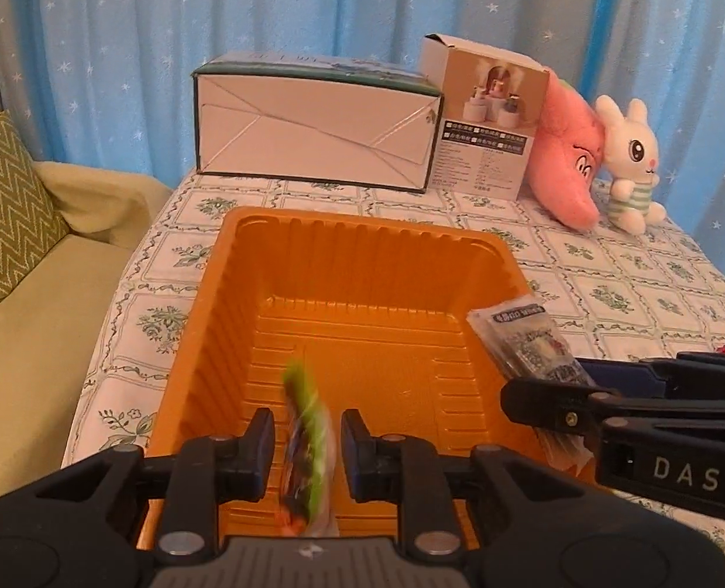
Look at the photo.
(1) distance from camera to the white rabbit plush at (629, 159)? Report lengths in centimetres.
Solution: 49 cm.
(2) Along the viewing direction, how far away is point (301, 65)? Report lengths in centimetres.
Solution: 46 cm.
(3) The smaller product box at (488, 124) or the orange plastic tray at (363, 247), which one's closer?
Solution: The orange plastic tray.
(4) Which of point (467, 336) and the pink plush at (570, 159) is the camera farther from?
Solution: The pink plush at (570, 159).
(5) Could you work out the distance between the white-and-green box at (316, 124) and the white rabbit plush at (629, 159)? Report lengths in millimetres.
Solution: 415 mm.
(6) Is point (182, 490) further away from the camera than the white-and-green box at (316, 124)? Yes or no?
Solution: No.
